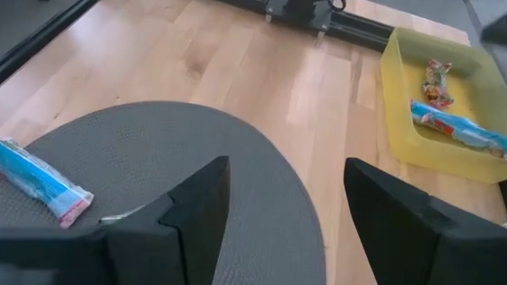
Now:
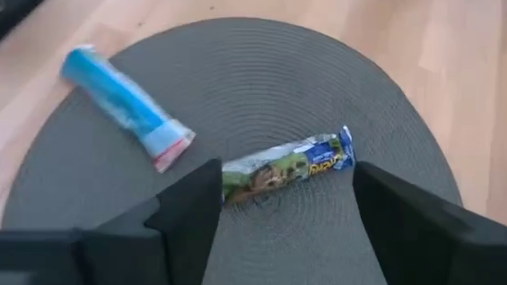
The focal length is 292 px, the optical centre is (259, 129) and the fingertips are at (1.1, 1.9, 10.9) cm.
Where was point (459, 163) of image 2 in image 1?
[319, 195]
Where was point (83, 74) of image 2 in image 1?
[0, 160]
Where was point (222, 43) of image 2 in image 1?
[123, 123]
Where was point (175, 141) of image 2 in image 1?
[76, 202]
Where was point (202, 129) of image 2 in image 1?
[101, 191]
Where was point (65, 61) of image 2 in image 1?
out of view
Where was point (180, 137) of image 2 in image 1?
[81, 199]
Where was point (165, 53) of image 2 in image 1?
[74, 136]
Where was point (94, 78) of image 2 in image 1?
[10, 162]
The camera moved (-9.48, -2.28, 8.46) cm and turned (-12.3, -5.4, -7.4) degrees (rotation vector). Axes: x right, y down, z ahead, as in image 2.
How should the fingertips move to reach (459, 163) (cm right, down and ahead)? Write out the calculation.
Same point in image 1: (319, 195)
Lens distortion: small
With the camera's turn undone = (319, 195) rotated by (12.3, 5.4, 7.4) degrees = (341, 141)
Parallax in x = 341 − 459 = -118 px
Pixels from centre = 341 − 259 = 82 px
Depth = (focal length × move right − pixels from centre × move ahead) / parallax = (292 × (-9.48) − 82 × 8.46) / (-118) = (-2768.16 − 693.72) / (-118) = -3461.88 / (-118) = 29.3 cm
Right of the camera ≈ 20.4 cm
Down from the camera ≈ 3.5 cm
From the fingertips = (right, down, depth) − fingertips = (20.4, 3.5, 29.3) − (1.1, 1.9, 10.9) = (19.3, 1.6, 18.4) cm
Between the fingers? no
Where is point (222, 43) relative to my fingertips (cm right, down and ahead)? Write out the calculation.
Same point in image 1: (123, 123)
Lens distortion: small
With the camera's turn undone = (123, 123) rotated by (12.3, 5.4, 7.4) degrees = (157, 45)
Parallax in x = 157 − 222 = -65 px
Pixels from centre = 157 − 259 = -102 px
Depth = (focal length × move right − pixels from centre × move ahead) / parallax = (292 × (-9.48) − (-102) × 8.46) / (-65) = (-2768.16 − (-862.92)) / (-65) = -1905.24 / (-65) = 29.3 cm
Right of the camera = (x − centre x) × depth / focal length = (222 − 259) × 29.3 / 292 = -3.7 cm
Down from the camera = (y − centre y) × depth / focal length = (43 − 129) × 29.3 / 292 = -8.6 cm
From the fingertips = (right, down, depth) − fingertips = (-3.7, -8.6, 29.3) − (1.1, 1.9, 10.9) = (-4.8, -10.5, 18.4) cm
Between the fingers? no
